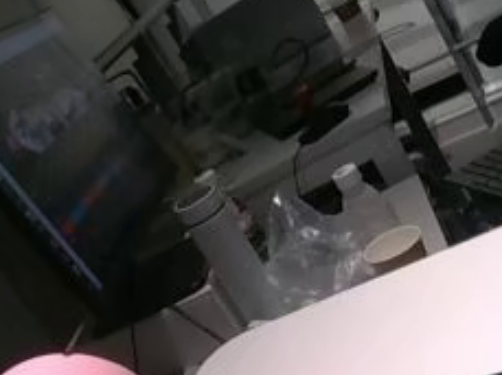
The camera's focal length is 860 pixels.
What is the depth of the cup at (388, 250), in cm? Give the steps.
True size ~ 7.4 cm
Opposite edges: (363, 261), (422, 237)
Apparent size = sqrt((422 - 363)**2 + (261 - 237)**2) = 64 px
Depth = focal length * true size / apparent size = 860 * 7.4 / 64 = 99.4 cm
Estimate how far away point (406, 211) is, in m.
1.27
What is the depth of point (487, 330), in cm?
60.2
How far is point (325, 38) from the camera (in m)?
2.04
